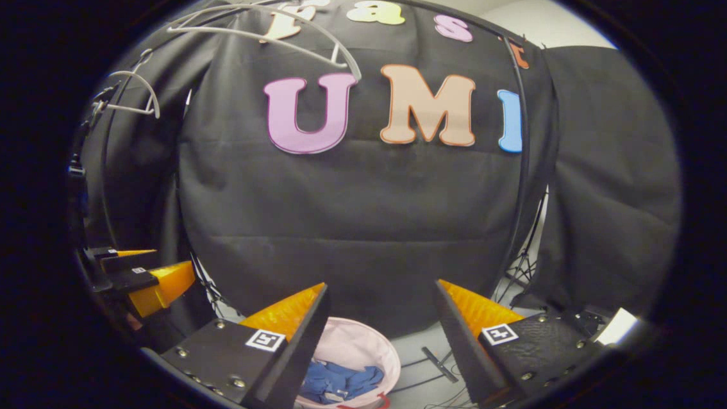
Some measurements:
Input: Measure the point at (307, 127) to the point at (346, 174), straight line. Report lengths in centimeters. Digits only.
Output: 21.1
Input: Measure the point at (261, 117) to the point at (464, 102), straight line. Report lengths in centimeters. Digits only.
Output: 68.3
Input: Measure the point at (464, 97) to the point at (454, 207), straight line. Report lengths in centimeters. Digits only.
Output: 45.1
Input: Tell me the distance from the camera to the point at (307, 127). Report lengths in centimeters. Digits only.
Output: 57.2
